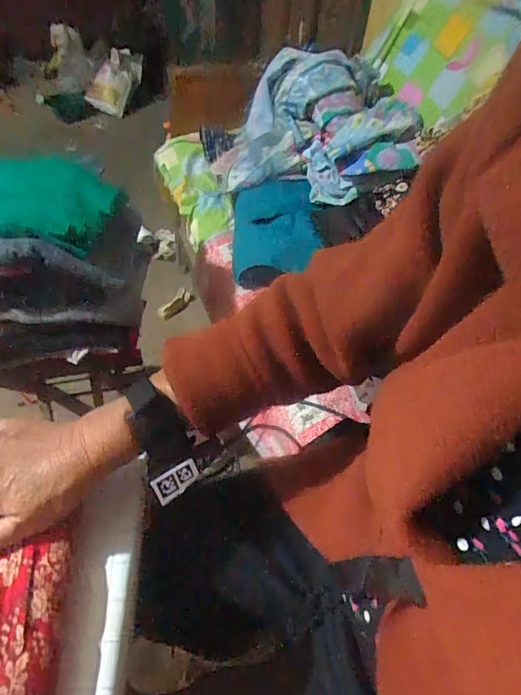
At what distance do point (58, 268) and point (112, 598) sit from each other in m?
0.420

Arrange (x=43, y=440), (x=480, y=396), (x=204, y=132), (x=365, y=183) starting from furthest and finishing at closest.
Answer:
(x=204, y=132) → (x=365, y=183) → (x=43, y=440) → (x=480, y=396)

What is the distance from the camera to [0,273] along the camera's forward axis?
1.910 feet

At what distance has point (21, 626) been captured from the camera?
0.291 meters

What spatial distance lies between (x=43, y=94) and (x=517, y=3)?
1.945m

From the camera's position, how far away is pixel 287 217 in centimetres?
89.5

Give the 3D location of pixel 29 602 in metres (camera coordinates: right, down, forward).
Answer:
(-0.162, 0.179, 0.303)

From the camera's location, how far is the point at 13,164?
564mm

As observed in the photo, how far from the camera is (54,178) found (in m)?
0.575

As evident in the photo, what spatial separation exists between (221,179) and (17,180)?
1.662 feet

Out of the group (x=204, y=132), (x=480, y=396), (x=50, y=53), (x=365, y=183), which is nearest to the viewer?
(x=480, y=396)

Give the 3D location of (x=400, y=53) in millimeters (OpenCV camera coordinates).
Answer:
(365, -762, 1121)

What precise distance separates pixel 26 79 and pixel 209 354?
2.370m

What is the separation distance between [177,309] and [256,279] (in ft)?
1.831

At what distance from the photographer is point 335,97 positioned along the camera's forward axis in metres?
0.963

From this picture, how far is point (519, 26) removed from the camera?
37.14 inches

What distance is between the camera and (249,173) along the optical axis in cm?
93.8

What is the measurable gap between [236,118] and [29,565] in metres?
1.650

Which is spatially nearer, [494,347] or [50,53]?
[494,347]

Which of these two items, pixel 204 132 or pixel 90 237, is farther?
pixel 204 132

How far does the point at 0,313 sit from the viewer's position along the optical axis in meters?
0.629

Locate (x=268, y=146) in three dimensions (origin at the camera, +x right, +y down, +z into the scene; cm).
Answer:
(1.8, -44.3, 95.4)

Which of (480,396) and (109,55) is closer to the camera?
(480,396)
